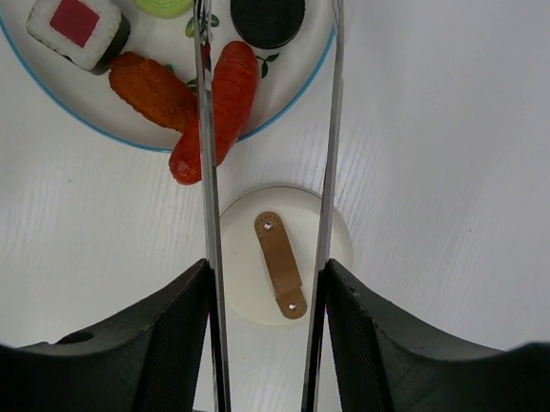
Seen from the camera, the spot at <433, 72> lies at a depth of 0.262 m.
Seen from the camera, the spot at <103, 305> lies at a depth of 0.284 m.
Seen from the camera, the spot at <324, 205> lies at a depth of 0.267 m.
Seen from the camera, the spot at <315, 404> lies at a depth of 0.317 m.
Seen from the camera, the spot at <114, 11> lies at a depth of 0.211 m.
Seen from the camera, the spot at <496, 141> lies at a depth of 0.278 m.
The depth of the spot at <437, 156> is 0.277 m.
